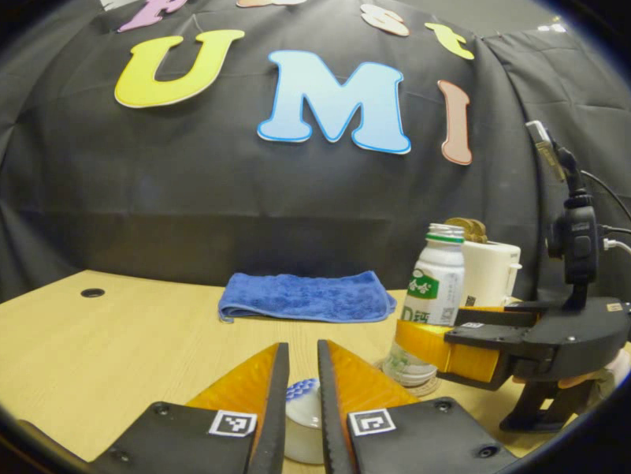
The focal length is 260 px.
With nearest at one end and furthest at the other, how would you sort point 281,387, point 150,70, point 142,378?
point 281,387
point 142,378
point 150,70

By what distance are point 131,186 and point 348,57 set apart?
2.347 feet

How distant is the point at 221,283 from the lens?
57.9cm

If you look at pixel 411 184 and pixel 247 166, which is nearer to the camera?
pixel 247 166

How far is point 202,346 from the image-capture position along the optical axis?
0.309 meters

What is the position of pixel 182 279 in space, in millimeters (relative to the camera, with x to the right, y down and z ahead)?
(-333, 124, 556)

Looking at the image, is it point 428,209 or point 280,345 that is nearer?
point 280,345

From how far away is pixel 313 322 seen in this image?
1.457 ft

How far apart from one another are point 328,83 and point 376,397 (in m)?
0.703

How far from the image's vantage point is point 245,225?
0.557 metres

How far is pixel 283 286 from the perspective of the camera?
531mm

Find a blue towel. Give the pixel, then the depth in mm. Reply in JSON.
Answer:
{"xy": [304, 297], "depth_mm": 492}

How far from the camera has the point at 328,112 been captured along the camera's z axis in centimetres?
55.2

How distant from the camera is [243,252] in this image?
1.875 feet

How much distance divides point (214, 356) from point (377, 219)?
0.497m

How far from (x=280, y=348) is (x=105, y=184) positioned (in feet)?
2.104

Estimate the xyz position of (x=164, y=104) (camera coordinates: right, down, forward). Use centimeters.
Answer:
(-36.7, -37.4, 45.0)

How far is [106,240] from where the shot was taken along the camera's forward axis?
1.585 ft
